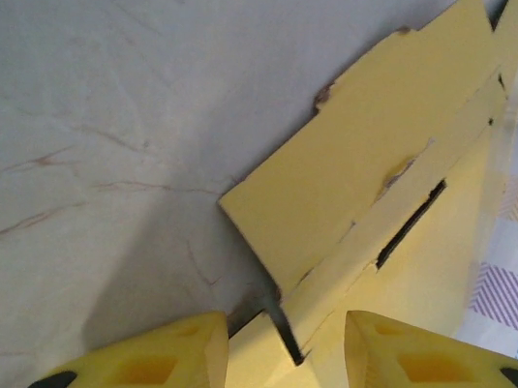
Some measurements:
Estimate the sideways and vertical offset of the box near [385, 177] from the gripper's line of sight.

3.4 centimeters right and 1.9 centimeters up to line up with the box near [385, 177].

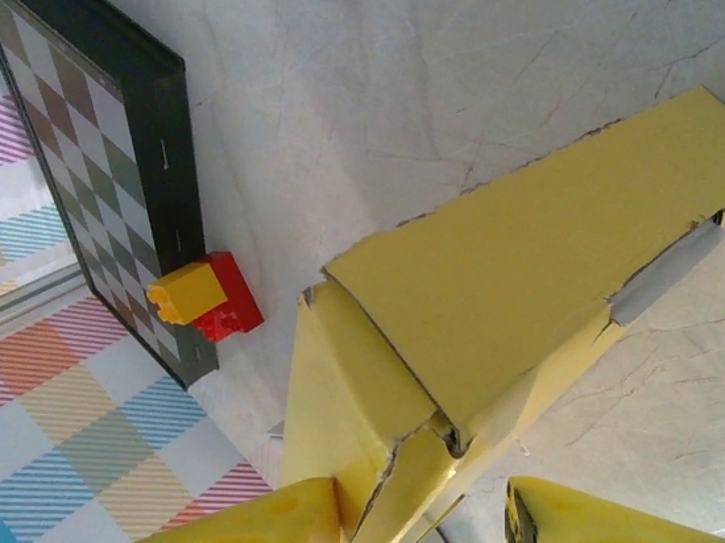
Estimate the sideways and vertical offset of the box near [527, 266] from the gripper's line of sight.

1.7 centimeters right and 4.1 centimeters up to line up with the box near [527, 266].

